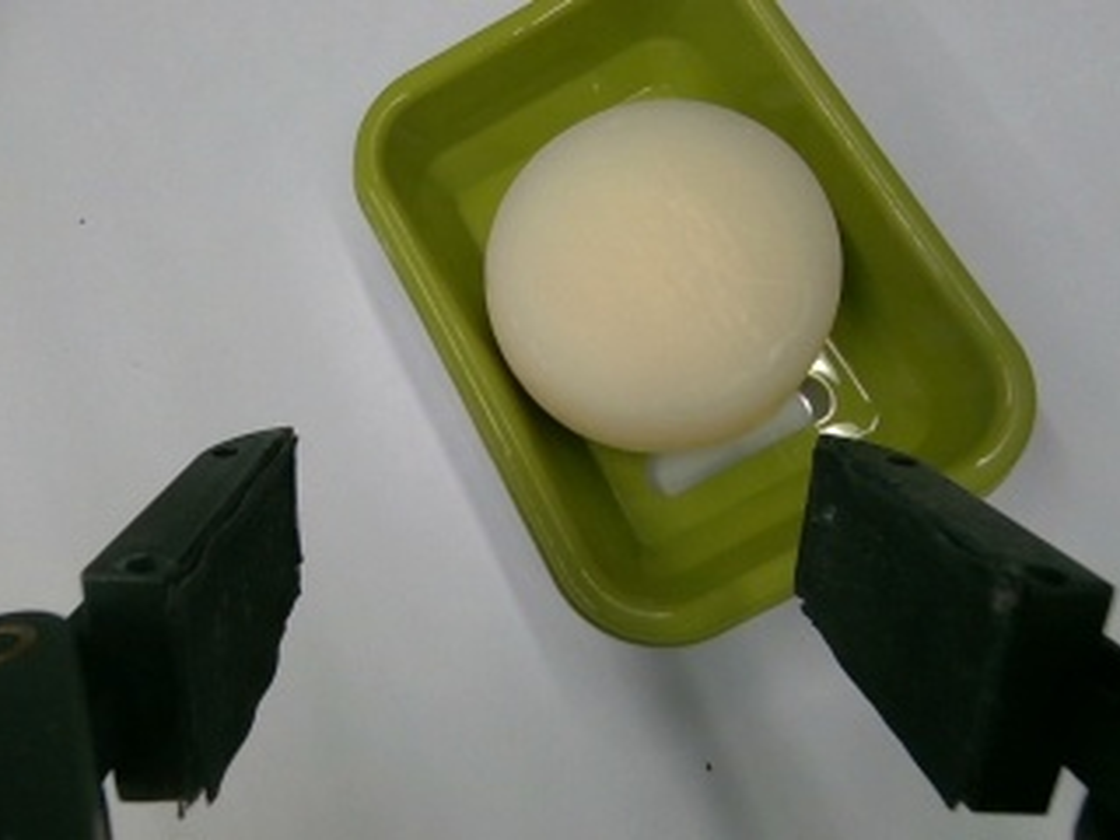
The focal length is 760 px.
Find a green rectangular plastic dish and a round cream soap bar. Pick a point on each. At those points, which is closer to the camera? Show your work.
Green rectangular plastic dish: pixel (670, 565), depth ≈ 15.7 cm
Round cream soap bar: pixel (663, 250), depth ≈ 13.6 cm
Comparison: 13.6 < 15.7
Closer to the camera: round cream soap bar
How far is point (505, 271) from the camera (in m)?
0.143
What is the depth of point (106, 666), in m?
0.066
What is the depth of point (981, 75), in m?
0.176
